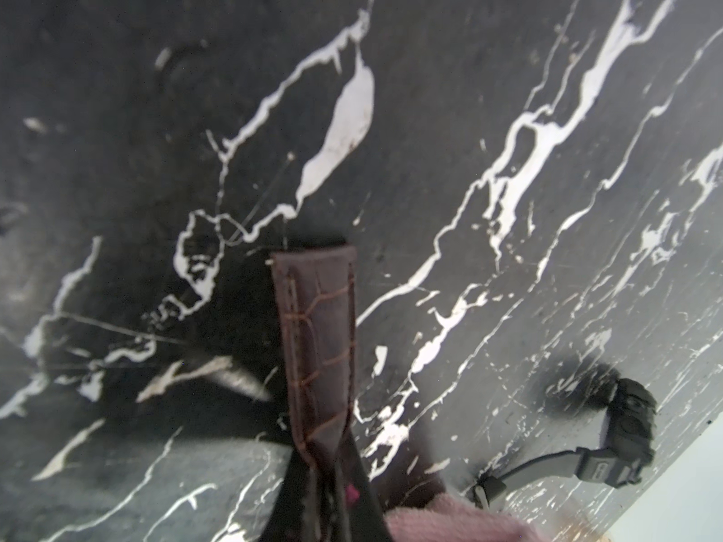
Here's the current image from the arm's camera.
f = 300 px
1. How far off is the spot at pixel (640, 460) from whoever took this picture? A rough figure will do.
0.20 m
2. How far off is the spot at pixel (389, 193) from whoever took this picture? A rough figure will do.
0.07 m
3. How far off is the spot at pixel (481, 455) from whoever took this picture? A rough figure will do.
0.17 m
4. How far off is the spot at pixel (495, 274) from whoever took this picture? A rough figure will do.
0.11 m
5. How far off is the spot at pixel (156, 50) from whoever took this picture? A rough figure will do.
0.04 m
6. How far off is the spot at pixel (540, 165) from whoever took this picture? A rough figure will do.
0.09 m
